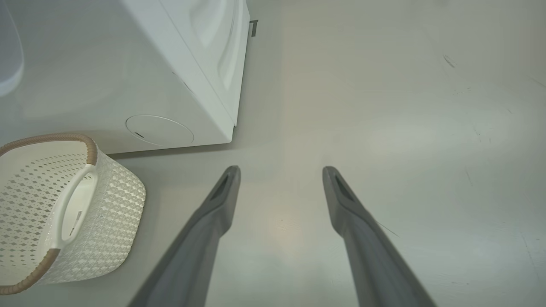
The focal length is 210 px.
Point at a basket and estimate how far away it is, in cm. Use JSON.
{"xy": [88, 210], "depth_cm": 29.3}
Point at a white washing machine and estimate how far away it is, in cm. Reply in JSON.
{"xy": [122, 73], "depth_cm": 26.4}
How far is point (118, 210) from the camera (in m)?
0.355
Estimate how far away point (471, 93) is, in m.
0.396
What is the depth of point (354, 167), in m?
0.382
